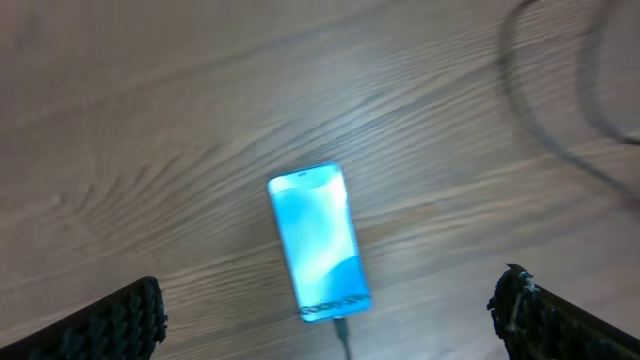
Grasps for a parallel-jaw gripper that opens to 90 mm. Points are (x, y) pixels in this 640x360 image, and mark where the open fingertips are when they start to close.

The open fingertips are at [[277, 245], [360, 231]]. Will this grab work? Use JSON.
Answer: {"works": true}

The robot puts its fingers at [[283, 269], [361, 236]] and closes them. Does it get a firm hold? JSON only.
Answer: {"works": true}

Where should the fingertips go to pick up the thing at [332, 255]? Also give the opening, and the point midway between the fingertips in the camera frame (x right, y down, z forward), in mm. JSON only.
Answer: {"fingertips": [[278, 252], [360, 231]], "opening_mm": 90, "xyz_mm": [-1, 65, 346]}

